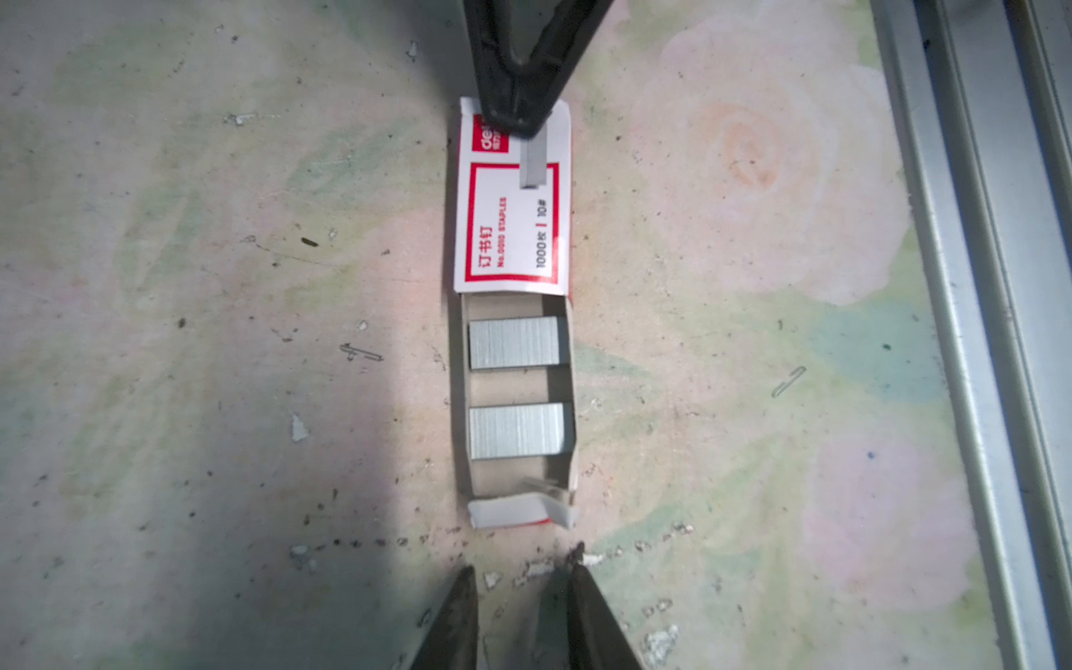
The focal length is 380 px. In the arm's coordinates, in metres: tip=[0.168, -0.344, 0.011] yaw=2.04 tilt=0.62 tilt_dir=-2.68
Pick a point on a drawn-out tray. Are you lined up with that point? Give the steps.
Drawn-out tray: at (510, 385)
Where the gripper would land if it went straight down: (518, 576)
Offset right in the image ≈ -0.003 m
Offset up in the image ≈ 0.047 m
Image right, in the arm's axes = (cos(yaw), sin(yaw)) = (cos(2.04), sin(2.04)) = (-0.452, 0.892)
Image up, in the arm's axes = (-sin(yaw), cos(yaw)) = (-0.892, -0.452)
Move = offset right × image right + offset up × image up = -0.003 × (-0.452, 0.892) + 0.047 × (-0.892, -0.452) = (-0.041, -0.024) m
Target = tip + move = (0.168, -0.344) + (-0.041, -0.024) = (0.127, -0.368) m
Length of the move = √((-0.041)² + (-0.024)²) = 0.048 m
Lined up (within 0.02 m)? 0.048 ≥ 0.02, so no
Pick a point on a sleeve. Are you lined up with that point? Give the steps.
Sleeve: at (510, 233)
Where the gripper would land if it went straight down: (518, 576)
Offset right in the image ≈ -0.003 m
Offset up in the image ≈ 0.082 m
Image right, in the arm's axes = (cos(yaw), sin(yaw)) = (cos(2.04), sin(2.04)) = (-0.452, 0.892)
Image up, in the arm's axes = (-sin(yaw), cos(yaw)) = (-0.892, -0.452)
Move = offset right × image right + offset up × image up = -0.003 × (-0.452, 0.892) + 0.082 × (-0.892, -0.452) = (-0.072, -0.040) m
Target = tip + move = (0.168, -0.344) + (-0.072, -0.040) = (0.096, -0.384) m
Length of the move = √((-0.072)² + (-0.040)²) = 0.082 m
Lined up (within 0.02 m)? 0.082 ≥ 0.02, so no
